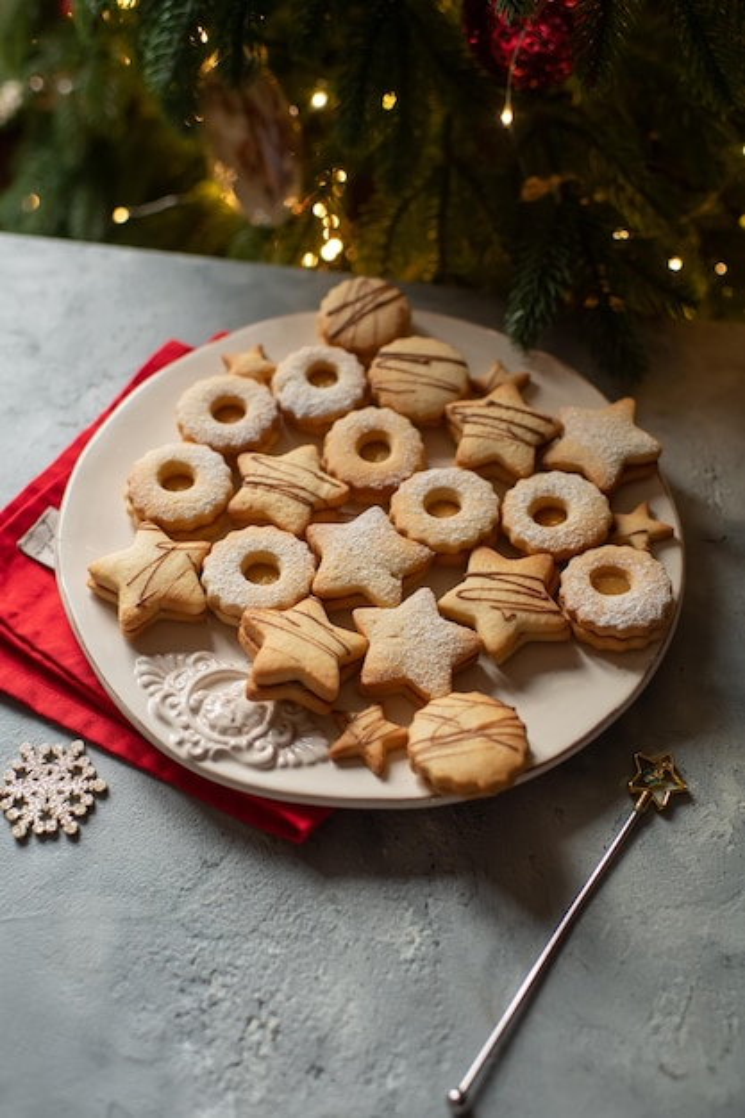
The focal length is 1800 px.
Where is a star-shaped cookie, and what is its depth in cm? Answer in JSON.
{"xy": [506, 602], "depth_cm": 78.9}
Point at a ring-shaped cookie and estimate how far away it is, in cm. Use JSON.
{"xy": [256, 572], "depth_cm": 81.7}
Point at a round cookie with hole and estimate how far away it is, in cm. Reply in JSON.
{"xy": [374, 452], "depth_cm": 86.7}
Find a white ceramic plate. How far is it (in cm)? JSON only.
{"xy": [197, 656], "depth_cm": 78.9}
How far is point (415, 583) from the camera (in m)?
0.82
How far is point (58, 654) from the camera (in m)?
0.80
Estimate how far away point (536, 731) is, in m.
0.77
